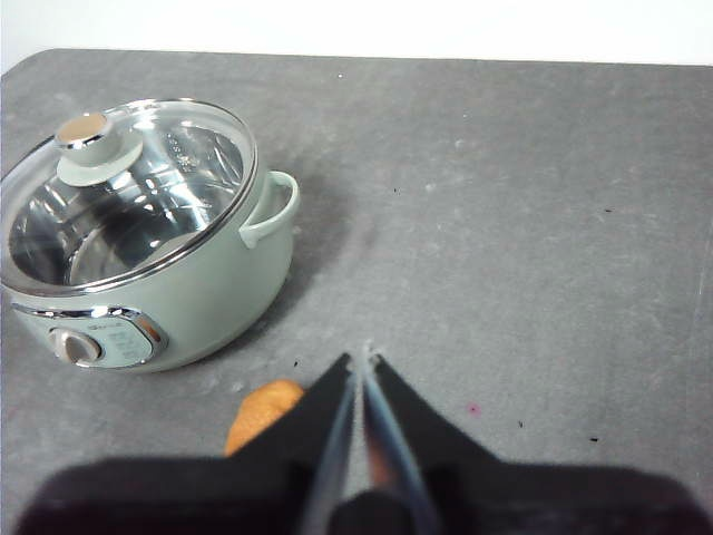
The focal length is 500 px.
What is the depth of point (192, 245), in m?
0.373
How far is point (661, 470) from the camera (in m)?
0.357
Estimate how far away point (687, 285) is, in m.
0.448
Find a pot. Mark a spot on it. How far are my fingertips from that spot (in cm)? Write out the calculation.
Where the fingertips would meet: pixel (364, 362), depth ~ 13.4 cm
Pot: pixel (147, 222), depth ~ 52.9 cm
Ahead = object depth - fingertip depth = 52.9 - 13.4 = 39.5 cm
Right of the fingertips ~ -22.8 cm
Down from the fingertips ~ -7.2 cm
Distance = sqrt(ahead**2 + right**2 + down**2) = sqrt(39.5**2 + (-22.8)**2 + (-7.2)**2) = 46.2 cm
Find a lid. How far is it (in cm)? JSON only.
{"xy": [135, 181], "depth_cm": 50.5}
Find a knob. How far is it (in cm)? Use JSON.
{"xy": [72, 346], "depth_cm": 38.5}
